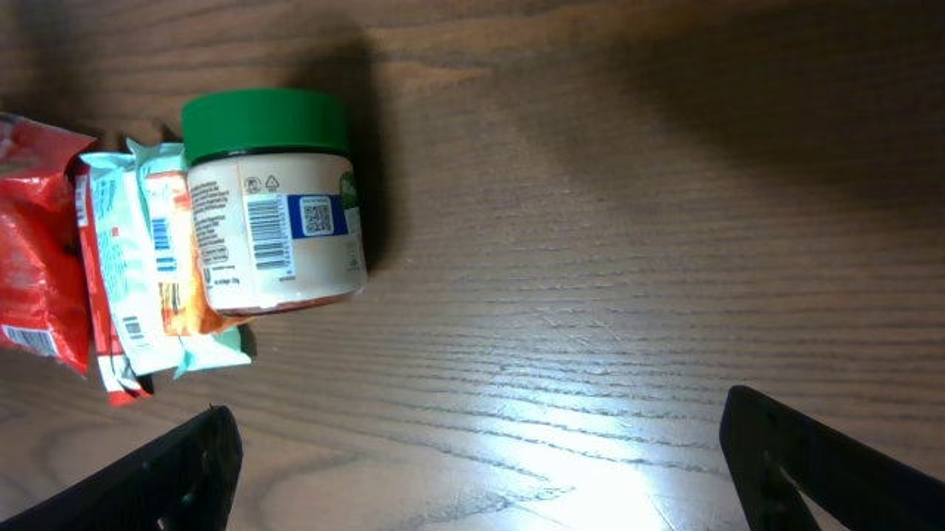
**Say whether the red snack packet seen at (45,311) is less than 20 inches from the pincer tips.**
yes

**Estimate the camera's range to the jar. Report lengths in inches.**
It's 7.1 inches away.

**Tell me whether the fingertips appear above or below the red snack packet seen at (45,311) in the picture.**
The fingertips appear below the red snack packet seen at (45,311) in the picture.

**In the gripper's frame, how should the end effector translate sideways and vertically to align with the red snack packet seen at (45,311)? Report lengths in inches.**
The alignment correction needed for the red snack packet seen at (45,311) in the gripper frame is 10.2 inches to the left and 3.0 inches down.

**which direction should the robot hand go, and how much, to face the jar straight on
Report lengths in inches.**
Adjust 2.9 inches to the left and 1.0 inches up.

